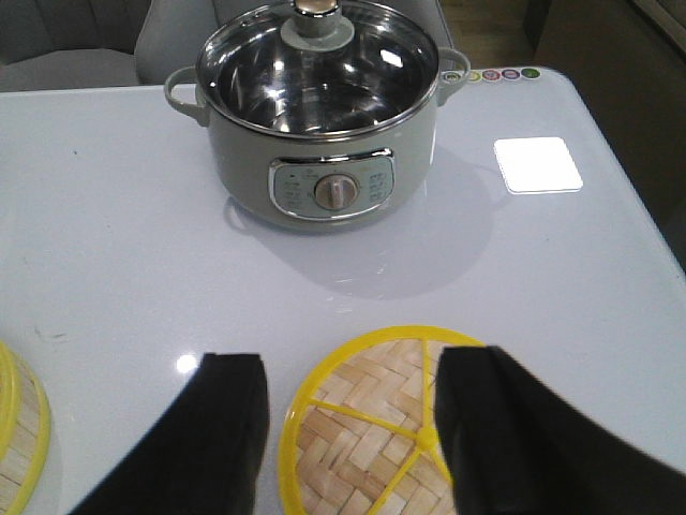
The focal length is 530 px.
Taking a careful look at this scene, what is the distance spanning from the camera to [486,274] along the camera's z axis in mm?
539

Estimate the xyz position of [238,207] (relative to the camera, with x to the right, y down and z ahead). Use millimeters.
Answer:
(-115, -42, 599)

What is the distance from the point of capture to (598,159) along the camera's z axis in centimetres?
64.7

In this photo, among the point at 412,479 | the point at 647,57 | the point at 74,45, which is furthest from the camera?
the point at 74,45

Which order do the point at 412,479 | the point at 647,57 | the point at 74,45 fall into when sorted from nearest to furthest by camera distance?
the point at 412,479 → the point at 647,57 → the point at 74,45

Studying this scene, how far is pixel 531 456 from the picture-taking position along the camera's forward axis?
0.274 ft

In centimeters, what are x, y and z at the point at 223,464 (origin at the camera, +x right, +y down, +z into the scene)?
(-1.7, 3.3, 8.0)

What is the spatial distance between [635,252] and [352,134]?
32.9cm

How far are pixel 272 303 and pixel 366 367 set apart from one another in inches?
4.82

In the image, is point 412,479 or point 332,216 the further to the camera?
point 332,216

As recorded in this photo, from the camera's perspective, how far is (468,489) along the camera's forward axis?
8.8 cm

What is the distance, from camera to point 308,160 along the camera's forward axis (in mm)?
469

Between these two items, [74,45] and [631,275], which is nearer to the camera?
[631,275]

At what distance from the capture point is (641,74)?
1173 mm

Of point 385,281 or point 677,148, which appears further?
point 677,148

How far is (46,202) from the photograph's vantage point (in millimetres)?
604

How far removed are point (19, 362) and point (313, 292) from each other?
25.9cm

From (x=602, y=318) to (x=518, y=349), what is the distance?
9.3 cm

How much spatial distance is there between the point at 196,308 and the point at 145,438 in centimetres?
44.3

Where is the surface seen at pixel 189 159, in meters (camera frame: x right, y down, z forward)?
(-0.185, -0.105, 0.650)

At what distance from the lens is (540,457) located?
0.082 m

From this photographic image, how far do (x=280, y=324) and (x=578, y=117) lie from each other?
19.10 inches

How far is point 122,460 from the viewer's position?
7.9 centimetres
